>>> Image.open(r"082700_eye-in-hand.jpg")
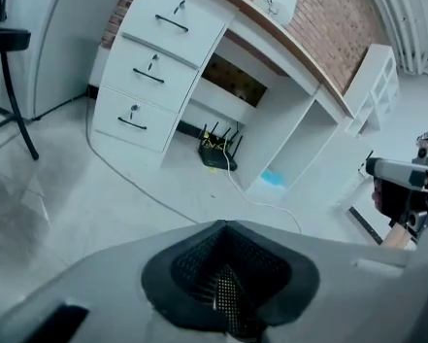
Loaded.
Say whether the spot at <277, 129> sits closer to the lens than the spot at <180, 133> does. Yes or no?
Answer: Yes.
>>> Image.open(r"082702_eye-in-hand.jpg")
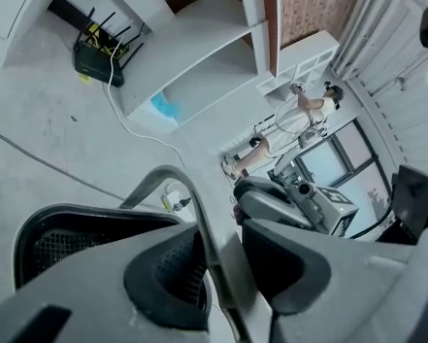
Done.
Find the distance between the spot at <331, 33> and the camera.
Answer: 1106 millimetres.
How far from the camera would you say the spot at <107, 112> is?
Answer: 509 millimetres.
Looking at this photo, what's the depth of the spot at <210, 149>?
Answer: 1488 millimetres.
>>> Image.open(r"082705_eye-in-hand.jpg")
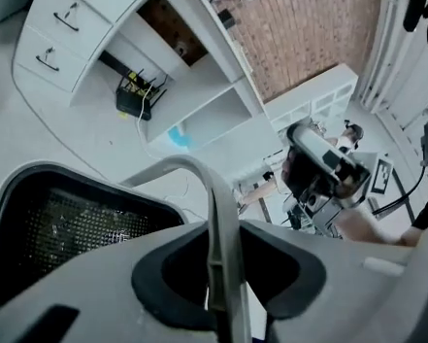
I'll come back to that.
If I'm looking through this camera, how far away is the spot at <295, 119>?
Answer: 1607 millimetres.
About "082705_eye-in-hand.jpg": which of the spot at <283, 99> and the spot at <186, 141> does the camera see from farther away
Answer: The spot at <283, 99>.
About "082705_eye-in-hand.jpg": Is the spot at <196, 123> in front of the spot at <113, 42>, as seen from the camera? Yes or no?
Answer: No.
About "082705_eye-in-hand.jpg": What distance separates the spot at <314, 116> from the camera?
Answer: 1636 millimetres.
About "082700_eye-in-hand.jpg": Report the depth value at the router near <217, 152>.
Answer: 1045 millimetres.
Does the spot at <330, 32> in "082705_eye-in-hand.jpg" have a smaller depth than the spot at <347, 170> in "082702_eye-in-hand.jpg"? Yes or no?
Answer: Yes.
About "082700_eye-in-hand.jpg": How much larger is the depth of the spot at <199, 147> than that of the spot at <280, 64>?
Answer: 529 millimetres.
